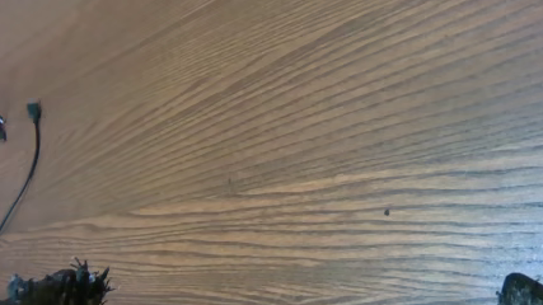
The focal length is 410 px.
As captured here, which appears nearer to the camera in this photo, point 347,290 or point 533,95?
point 533,95

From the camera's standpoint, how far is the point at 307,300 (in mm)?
249

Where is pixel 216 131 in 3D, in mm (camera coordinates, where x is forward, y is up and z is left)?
(356, 18, 46)

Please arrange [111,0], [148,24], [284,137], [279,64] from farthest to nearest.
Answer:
[111,0]
[148,24]
[279,64]
[284,137]

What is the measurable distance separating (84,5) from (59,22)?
85 millimetres

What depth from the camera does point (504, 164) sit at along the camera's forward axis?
20.3 centimetres

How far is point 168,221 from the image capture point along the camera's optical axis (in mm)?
356

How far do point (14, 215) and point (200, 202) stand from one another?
1.166 ft

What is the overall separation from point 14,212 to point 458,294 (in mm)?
562

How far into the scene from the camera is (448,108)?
0.758ft

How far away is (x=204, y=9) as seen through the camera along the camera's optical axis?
43.8 centimetres

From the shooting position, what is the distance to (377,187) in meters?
0.244

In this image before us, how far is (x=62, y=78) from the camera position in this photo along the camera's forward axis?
62.3cm

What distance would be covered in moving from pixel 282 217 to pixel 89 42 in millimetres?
469

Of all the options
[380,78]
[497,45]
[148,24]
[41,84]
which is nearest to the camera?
[497,45]

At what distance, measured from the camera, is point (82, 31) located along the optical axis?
2.106 ft

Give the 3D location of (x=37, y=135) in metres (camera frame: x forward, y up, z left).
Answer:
(0.603, 0.025, 0.330)

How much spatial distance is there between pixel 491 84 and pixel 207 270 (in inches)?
8.97

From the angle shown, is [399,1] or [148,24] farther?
[148,24]

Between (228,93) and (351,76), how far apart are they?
0.124 metres

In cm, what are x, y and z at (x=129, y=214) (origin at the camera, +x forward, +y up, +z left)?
(39.6, -5.7, 13.2)

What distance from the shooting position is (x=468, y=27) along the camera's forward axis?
0.239m

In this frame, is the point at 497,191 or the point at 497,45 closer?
the point at 497,191
